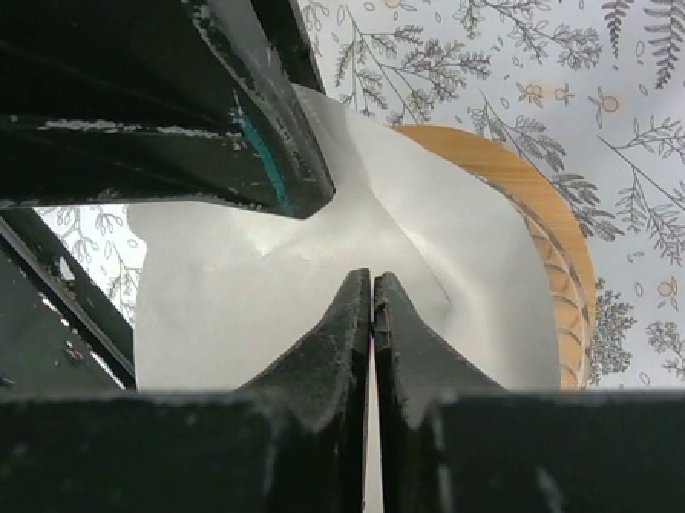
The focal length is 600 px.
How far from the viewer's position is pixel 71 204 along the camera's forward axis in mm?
112

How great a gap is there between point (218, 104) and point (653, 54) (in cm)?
29.4

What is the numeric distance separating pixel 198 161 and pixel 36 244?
0.327 m

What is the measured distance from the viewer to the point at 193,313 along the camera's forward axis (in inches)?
6.00

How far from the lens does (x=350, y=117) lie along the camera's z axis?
0.125 meters

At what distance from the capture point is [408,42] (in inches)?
13.06

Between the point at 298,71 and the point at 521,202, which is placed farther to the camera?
the point at 521,202

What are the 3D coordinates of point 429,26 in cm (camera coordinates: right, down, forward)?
(4.9, -13.0, 32.8)

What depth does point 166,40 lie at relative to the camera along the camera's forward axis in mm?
86

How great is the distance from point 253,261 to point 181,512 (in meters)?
0.123

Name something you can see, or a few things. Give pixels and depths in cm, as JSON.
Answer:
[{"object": "coffee filter", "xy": [399, 244], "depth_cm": 14.8}]

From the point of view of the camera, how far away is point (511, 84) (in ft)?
1.065

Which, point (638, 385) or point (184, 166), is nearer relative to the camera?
point (184, 166)

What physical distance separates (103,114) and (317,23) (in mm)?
270

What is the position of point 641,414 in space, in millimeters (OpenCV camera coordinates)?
(17, 9, 33)

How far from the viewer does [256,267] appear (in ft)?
0.506

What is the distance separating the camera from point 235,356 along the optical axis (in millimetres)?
156

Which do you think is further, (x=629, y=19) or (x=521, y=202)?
(x=629, y=19)
